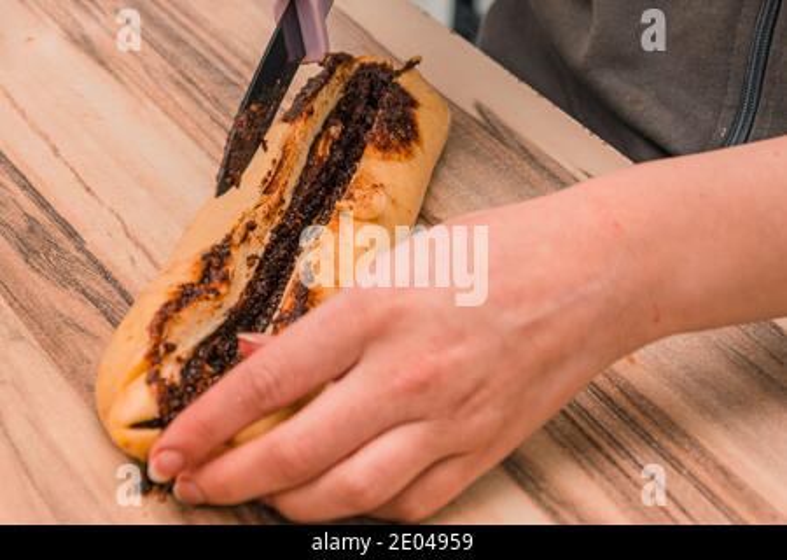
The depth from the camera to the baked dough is 65.9 cm.
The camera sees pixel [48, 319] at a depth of 64.6 cm.
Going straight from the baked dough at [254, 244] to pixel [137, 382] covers 8.7 cm.
